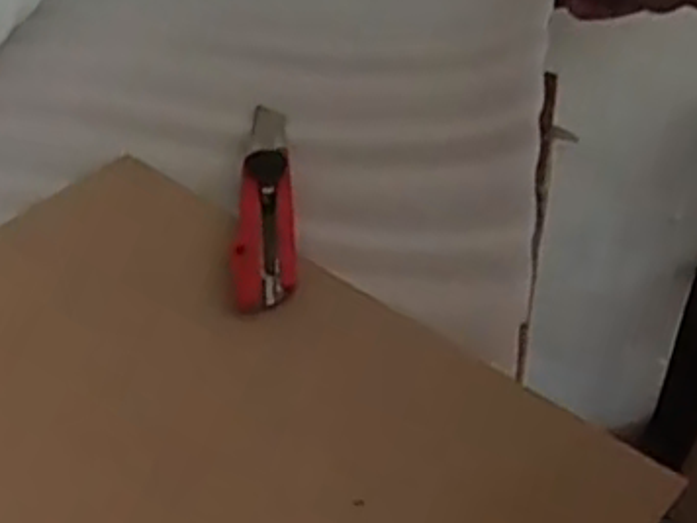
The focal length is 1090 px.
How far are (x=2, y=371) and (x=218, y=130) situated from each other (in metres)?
0.226

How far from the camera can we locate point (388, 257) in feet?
1.801

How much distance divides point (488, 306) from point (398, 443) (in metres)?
0.097

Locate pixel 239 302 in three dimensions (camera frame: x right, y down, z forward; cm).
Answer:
(-5.2, 2.0, 51.6)

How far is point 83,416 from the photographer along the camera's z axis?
0.453m

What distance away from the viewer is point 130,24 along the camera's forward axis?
712mm

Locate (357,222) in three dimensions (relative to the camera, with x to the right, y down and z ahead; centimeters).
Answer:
(0.4, -2.0, 57.0)

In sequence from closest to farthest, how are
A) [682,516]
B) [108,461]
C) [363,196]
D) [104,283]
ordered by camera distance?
1. [108,461]
2. [104,283]
3. [363,196]
4. [682,516]

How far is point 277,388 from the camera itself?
1.550 ft

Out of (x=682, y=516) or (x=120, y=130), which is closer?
(x=120, y=130)

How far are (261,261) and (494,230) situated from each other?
0.382ft

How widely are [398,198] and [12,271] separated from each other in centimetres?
20.1

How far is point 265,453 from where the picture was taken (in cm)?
44.5

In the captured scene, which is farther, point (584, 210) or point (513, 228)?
point (584, 210)

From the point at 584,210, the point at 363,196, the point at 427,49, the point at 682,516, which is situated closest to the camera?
the point at 363,196

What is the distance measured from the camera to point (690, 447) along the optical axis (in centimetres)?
109.5

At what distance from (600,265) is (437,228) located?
0.468 m

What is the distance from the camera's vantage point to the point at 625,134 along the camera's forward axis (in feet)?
2.960

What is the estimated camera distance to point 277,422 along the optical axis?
0.456m

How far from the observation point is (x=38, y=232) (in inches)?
21.68

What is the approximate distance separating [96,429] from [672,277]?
0.670 meters

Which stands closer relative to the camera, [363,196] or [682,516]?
[363,196]

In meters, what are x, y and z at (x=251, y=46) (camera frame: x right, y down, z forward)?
(-0.062, -0.137, 0.695)
